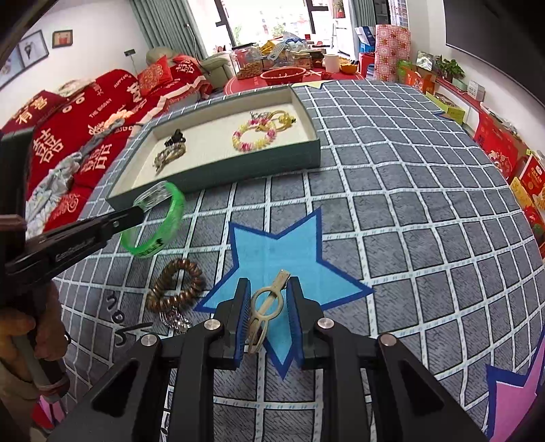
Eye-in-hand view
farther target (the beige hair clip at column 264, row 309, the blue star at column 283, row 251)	blue star
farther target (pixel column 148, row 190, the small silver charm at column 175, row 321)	pixel column 148, row 190
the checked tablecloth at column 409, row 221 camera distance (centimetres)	16
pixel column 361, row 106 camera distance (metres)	0.29
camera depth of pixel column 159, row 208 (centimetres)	24
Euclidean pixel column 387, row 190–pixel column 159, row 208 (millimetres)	259
